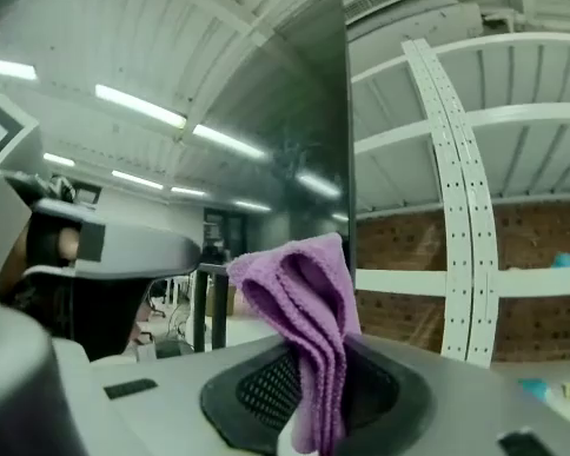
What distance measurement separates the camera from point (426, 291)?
291 mm

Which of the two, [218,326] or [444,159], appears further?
[218,326]

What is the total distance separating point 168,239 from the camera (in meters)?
0.098

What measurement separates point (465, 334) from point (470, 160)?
15.64 inches

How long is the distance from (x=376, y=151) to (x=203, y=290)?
2.085 feet

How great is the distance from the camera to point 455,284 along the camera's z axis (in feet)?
0.798

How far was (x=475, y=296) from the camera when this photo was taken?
206 millimetres

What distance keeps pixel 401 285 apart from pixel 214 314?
0.575 m

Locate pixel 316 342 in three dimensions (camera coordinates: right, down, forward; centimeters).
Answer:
(1.3, 5.2, 7.1)

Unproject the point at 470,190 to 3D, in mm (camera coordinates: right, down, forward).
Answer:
(402, -99, 265)

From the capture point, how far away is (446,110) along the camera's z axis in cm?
33.7

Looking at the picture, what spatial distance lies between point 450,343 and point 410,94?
1024 millimetres

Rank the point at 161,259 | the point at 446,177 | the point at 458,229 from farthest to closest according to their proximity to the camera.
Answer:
the point at 446,177
the point at 458,229
the point at 161,259

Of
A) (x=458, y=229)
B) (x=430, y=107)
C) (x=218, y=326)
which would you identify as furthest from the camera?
(x=218, y=326)

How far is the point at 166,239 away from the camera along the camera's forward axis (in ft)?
0.317

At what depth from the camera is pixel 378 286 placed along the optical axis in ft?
1.237

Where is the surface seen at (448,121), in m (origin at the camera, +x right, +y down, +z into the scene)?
(0.428, -0.314, 0.331)

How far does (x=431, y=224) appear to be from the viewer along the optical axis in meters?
0.800

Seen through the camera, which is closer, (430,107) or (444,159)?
(444,159)

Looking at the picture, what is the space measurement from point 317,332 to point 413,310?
104.4cm

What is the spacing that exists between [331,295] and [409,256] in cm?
104.4

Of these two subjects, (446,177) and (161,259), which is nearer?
(161,259)

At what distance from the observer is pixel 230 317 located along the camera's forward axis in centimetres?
126.2
